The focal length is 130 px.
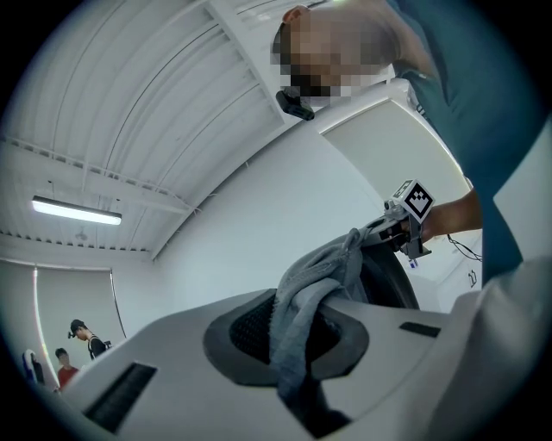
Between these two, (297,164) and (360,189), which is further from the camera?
(297,164)

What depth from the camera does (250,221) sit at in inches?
59.08

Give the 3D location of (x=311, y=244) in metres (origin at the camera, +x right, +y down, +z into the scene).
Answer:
(0.329, 0.218, 1.207)

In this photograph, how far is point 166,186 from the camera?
1.476 meters

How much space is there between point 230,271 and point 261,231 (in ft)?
2.235

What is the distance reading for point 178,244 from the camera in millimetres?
2008

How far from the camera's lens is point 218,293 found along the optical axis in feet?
5.189

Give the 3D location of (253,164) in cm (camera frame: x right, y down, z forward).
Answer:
(-31.1, -74.5, 159.7)

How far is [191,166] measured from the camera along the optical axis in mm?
1465

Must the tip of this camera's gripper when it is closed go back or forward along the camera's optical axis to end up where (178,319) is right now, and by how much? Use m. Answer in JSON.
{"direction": "back", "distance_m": 0.046}

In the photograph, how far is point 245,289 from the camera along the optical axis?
1.442 meters

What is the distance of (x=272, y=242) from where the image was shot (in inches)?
53.91

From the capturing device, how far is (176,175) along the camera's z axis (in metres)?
1.434

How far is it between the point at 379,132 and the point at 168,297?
455.4 centimetres

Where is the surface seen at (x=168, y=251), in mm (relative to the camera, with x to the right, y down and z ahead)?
(-2149, 591, 2116)

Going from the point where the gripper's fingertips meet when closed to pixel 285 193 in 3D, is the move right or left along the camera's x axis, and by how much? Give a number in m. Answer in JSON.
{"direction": "right", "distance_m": 0.087}

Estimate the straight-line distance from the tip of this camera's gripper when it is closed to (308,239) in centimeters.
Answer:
116.2

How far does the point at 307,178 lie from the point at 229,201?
101.7 centimetres

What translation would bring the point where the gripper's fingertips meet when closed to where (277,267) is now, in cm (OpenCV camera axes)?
(-0.6, 43.0, 120.7)

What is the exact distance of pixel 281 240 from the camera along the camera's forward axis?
1.334 meters

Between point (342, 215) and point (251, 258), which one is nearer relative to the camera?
point (342, 215)

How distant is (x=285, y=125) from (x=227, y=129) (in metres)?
0.691

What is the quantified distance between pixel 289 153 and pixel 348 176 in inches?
28.42

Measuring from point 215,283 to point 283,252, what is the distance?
111.9 centimetres

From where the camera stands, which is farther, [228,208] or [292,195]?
[228,208]
